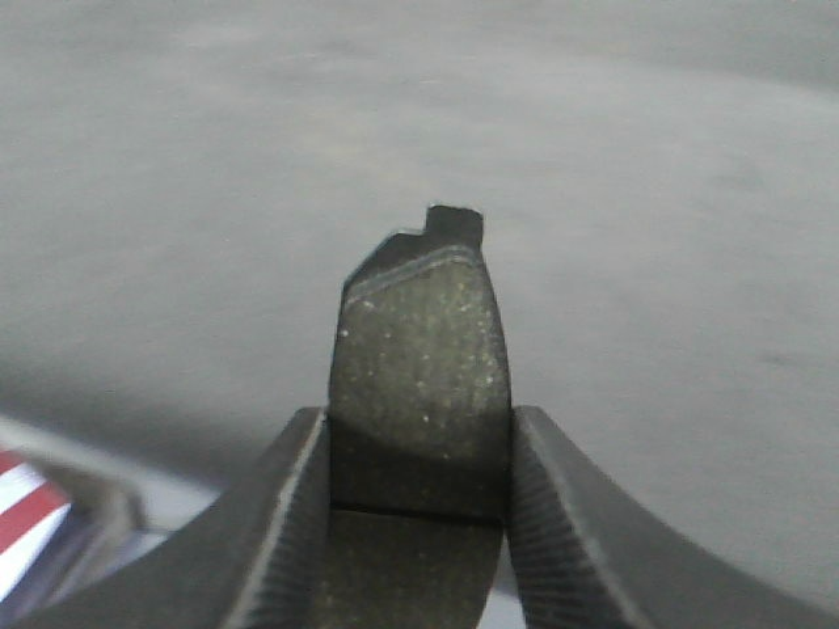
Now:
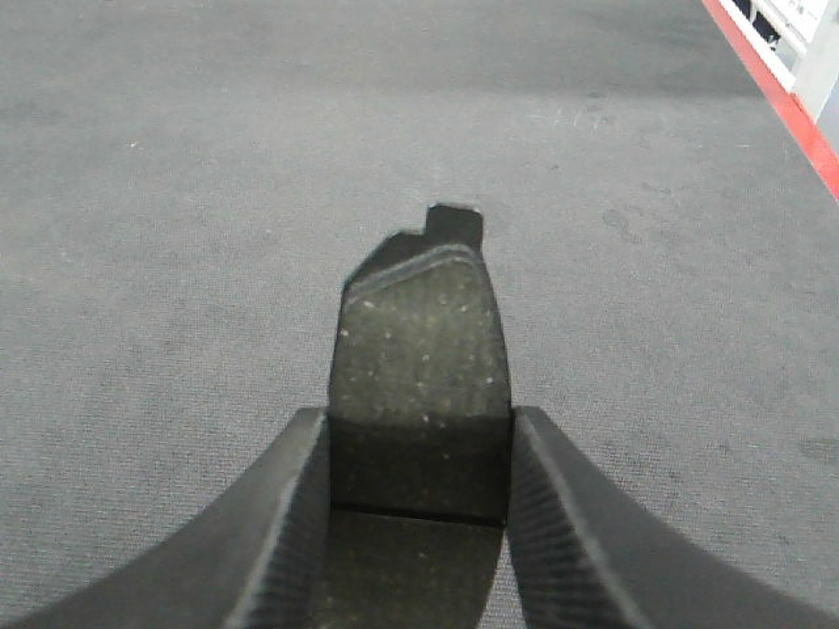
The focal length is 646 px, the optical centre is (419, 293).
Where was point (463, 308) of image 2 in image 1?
moved
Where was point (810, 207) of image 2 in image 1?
out of view
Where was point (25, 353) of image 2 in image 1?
[369, 219]
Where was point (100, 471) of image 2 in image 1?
hidden
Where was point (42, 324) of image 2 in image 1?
[379, 202]
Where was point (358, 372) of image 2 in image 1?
moved
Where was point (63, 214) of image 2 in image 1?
[384, 127]
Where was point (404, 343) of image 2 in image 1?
moved
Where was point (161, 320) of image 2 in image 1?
hidden
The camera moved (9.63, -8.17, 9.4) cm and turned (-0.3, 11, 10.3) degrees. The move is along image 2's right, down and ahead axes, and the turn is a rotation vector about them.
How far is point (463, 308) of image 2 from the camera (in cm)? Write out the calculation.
Same point in image 1: it moved, so can't triangulate
Depth by eye ≈ 12.7 cm
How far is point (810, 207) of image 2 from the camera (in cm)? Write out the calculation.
Same point in image 1: out of view, so can't triangulate
Depth by eye ≈ 52.7 cm
